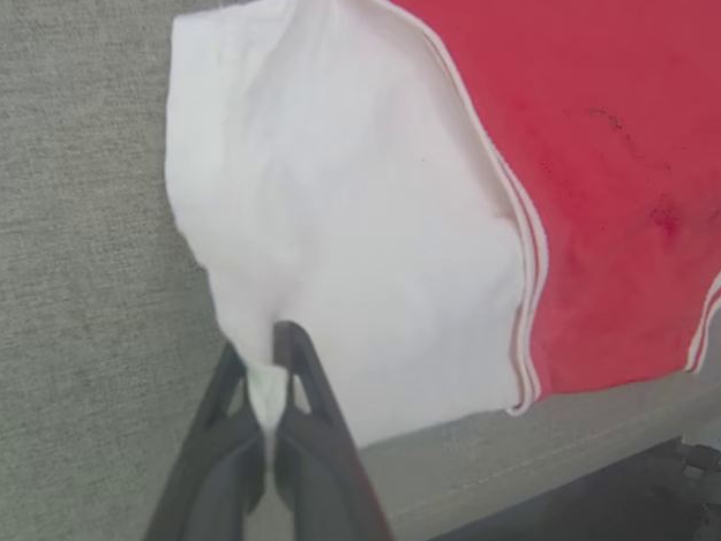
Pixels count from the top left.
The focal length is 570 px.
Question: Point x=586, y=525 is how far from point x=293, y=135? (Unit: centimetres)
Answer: around 46.5 centimetres

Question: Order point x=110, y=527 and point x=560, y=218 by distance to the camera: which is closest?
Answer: point x=110, y=527

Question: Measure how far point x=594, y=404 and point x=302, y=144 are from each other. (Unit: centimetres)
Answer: around 15.1 centimetres

